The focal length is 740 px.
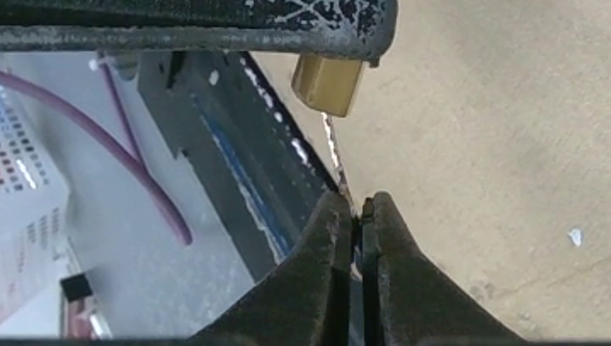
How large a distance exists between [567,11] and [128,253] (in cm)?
52.2

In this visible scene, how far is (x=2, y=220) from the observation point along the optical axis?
71.2 centimetres

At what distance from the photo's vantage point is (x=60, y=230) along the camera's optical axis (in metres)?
0.814

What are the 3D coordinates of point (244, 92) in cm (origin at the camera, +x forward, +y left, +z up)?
(38.5, 3.1, 4.2)

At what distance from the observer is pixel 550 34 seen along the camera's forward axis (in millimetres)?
207

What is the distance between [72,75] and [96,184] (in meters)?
0.104

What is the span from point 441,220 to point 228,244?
20.0 cm

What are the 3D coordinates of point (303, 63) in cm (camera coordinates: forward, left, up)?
(13.3, 0.0, 2.0)

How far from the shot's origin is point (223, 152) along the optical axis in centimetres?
42.0

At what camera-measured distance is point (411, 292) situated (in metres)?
0.092

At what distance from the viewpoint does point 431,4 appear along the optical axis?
0.247 m

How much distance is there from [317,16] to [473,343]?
0.294ft

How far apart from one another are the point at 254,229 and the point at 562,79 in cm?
23.6

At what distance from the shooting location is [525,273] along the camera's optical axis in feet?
0.807

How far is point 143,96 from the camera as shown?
0.507 metres

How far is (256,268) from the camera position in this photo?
0.422 meters

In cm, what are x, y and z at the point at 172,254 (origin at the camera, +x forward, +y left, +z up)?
(55.0, 9.5, -5.8)

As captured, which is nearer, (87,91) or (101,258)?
(87,91)
